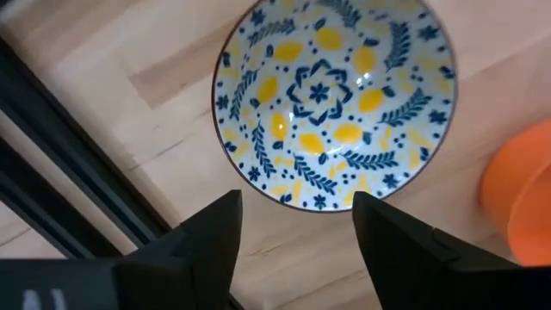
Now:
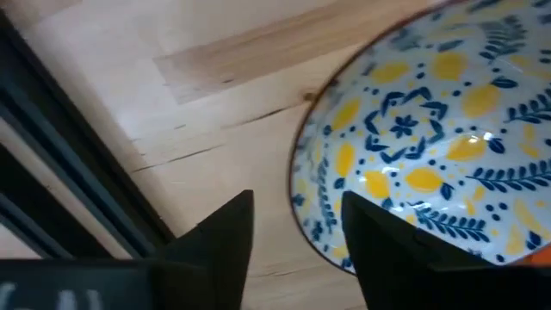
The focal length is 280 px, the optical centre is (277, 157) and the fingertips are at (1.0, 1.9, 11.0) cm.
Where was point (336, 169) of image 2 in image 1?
[272, 133]
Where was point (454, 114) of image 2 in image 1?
[353, 76]
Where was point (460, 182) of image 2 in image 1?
[374, 128]
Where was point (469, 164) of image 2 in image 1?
[377, 112]
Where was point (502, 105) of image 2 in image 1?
[380, 60]
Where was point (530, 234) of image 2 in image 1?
[421, 149]
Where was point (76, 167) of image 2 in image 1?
[86, 171]
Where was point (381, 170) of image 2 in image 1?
[313, 132]
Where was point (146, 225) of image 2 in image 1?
[143, 214]
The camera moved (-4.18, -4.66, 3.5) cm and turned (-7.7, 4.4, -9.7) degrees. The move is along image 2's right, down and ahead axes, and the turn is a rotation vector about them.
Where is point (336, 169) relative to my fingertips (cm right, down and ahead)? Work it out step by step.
Same point in image 1: (272, 133)
Lens distortion: small
Corrected for the turn = (272, 133) rotated by (7.7, -4.4, 9.7) degrees = (258, 92)
Disparity in x = 258 − 336 = -78 px
Pixels from centre = 258 − 277 = -19 px
Depth = (focal length × move right − pixels from centre × move ahead) ÷ disparity = (280 × (-4.18) − (-19) × 3.5) ÷ (-78) = (-1170.4 − (-66.5)) ÷ (-78) = -1103.9 ÷ (-78) = 14.2 cm
Right of the camera = (x − centre x) × depth ÷ focal length = (336 − 277) × 14.2 ÷ 280 = 3.0 cm
Down from the camera = (y − centre y) × depth ÷ focal length = (169 − 157) × 14.2 ÷ 280 = 0.6 cm
Offset = (right, down, depth) − fingertips = (3.0, 0.6, 14.2) − (1.0, 1.9, 11.0) = (2.0, -1.3, 3.2) cm
Would closing now pinch that exact spot? no
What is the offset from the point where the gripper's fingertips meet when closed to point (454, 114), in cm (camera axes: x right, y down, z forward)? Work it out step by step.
Same point in image 1: (353, 76)
Lens distortion: small
Corrected for the turn = (353, 76) rotated by (7.7, -4.4, 9.7) degrees = (349, 48)
Disparity in x = 349 − 454 = -105 px
Pixels from centre = 349 − 277 = 72 px
Depth = (focal length × move right − pixels from centre × move ahead) ÷ disparity = (280 × (-4.18) − 72 × 3.5) ÷ (-105) = (-1170.4 − 252) ÷ (-105) = -1422.4 ÷ (-105) = 13.5 cm
Right of the camera = (x − centre x) × depth ÷ focal length = (454 − 277) × 13.5 ÷ 280 = 8.5 cm
Down from the camera = (y − centre y) × depth ÷ focal length = (114 − 157) × 13.5 ÷ 280 = -2.1 cm
Offset = (right, down, depth) − fingertips = (8.5, -2.1, 13.5) − (1.0, 1.9, 11.0) = (7.5, -4.0, 2.5) cm
Would closing now pinch that exact spot? no
